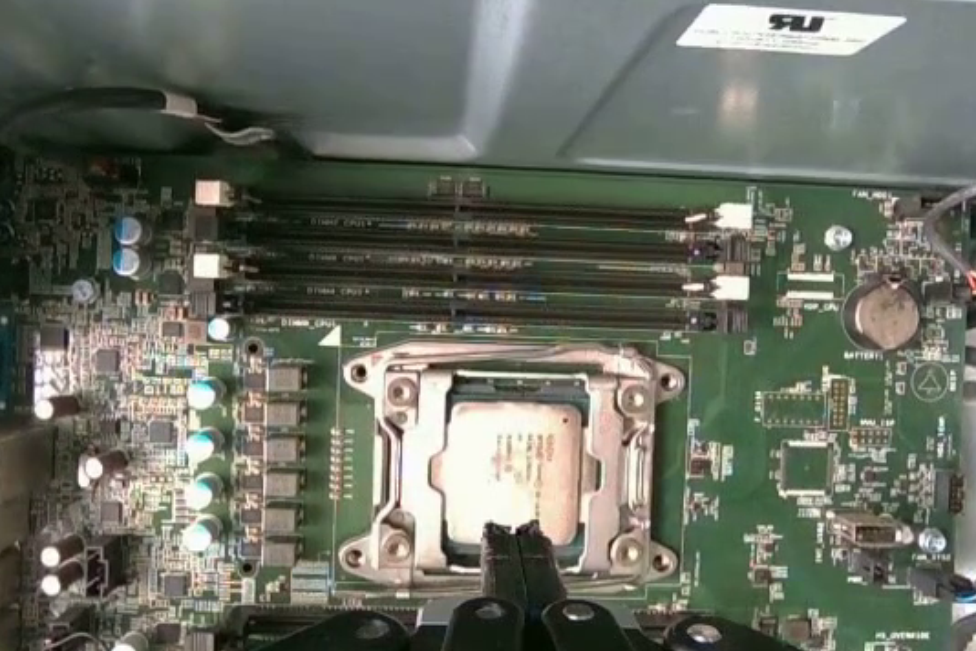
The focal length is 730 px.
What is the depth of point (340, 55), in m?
0.145
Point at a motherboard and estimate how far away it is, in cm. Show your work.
Position in the image: (302, 372)
Endpoints: (53, 447), (956, 456)
Size in pixels = sqrt((956 - 53)^2 + (456 - 447)^2) = 903 px
Real size: about 28.3 cm
Distance from the camera = focal length * real size / size in pixels = 730 * 28.3 / 903 = 22.9 cm
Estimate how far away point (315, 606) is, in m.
0.222
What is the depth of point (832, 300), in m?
0.229
